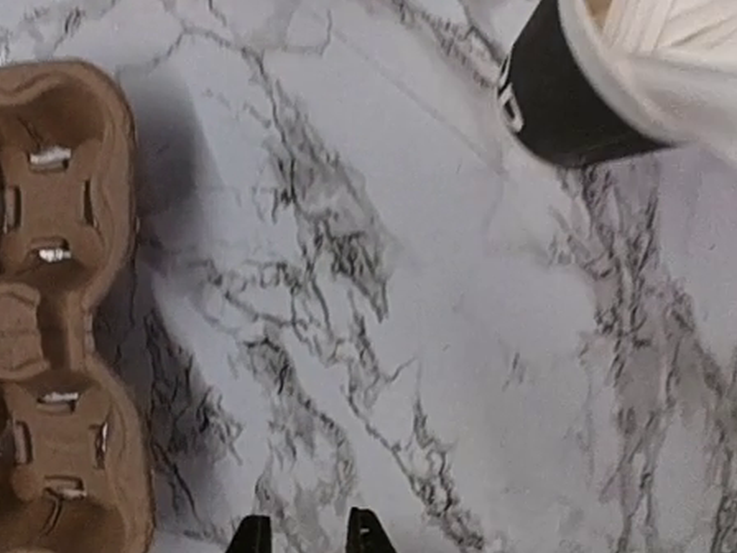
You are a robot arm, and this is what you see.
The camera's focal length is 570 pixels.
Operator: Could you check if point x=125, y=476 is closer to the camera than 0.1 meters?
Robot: No
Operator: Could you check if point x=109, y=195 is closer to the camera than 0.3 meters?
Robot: Yes
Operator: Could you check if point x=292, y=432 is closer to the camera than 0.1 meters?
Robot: No
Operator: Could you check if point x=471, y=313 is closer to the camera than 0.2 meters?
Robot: No
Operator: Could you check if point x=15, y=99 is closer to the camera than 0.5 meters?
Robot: Yes
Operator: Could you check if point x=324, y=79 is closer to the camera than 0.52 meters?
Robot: Yes
